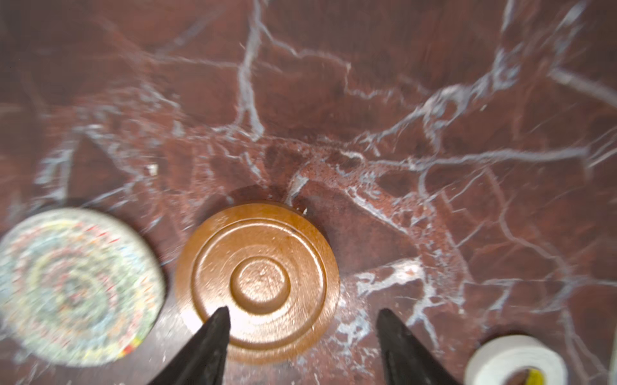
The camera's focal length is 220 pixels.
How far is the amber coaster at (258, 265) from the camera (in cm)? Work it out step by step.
True size: about 10.8 cm
Edge pixels: (192, 234), (325, 329)
Size in the image = sqrt((325 - 192)^2 + (329 - 234)^2) = 163 px
Distance = focal length * true size / size in the image = 220 * 10.8 / 163 = 14.6 cm
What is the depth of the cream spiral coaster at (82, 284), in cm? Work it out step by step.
True size: about 10.8 cm
Edge pixels: (82, 209), (82, 366)
Size in the image = 366 - 209 = 157 px
Distance = focal length * true size / size in the image = 220 * 10.8 / 157 = 15.1 cm
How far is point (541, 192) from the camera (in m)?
0.154
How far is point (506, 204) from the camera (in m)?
0.155
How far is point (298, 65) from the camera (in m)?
0.134
